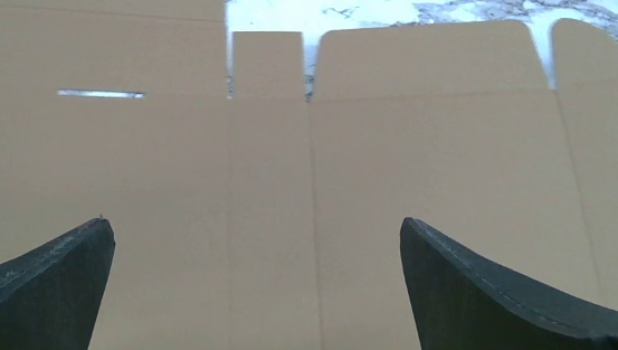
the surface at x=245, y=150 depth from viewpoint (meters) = 0.35
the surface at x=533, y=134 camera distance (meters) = 0.37
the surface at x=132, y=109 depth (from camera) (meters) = 0.34
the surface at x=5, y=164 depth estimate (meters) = 0.31
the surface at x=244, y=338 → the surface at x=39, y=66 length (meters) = 0.24
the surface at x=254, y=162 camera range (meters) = 0.35
